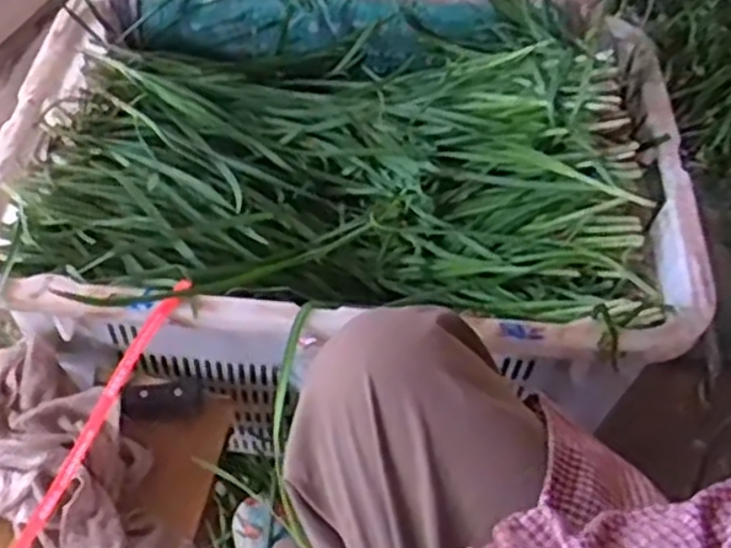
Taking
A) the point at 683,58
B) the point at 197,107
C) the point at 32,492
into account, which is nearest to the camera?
the point at 32,492

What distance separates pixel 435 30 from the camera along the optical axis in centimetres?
102.7

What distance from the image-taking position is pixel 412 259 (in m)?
0.841

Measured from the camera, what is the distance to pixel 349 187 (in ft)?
2.974

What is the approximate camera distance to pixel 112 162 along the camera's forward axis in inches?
33.20

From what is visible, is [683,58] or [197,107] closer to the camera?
[197,107]

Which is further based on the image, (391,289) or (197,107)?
(197,107)

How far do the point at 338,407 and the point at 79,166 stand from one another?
0.447m

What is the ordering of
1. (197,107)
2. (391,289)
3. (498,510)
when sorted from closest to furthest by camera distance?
(498,510) → (391,289) → (197,107)

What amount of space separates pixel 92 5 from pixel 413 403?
0.714m

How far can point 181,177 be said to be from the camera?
83.8cm

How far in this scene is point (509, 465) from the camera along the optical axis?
520 millimetres

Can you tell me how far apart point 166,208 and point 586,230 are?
41.7 centimetres

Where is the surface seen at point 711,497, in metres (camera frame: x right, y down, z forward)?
(0.175, 0.113, 0.431)

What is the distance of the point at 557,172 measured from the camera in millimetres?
857

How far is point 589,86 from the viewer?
0.901m

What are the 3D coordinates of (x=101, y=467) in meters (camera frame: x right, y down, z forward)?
(-0.226, 0.165, 0.688)

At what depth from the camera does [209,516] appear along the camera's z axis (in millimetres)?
939

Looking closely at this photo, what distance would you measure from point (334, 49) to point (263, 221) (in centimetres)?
32.3

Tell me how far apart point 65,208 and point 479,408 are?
466 millimetres

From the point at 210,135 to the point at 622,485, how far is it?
57.2 centimetres

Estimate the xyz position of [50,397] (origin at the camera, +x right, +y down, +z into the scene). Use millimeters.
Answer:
(-284, 111, 722)

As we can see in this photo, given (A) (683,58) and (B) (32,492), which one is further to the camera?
(A) (683,58)
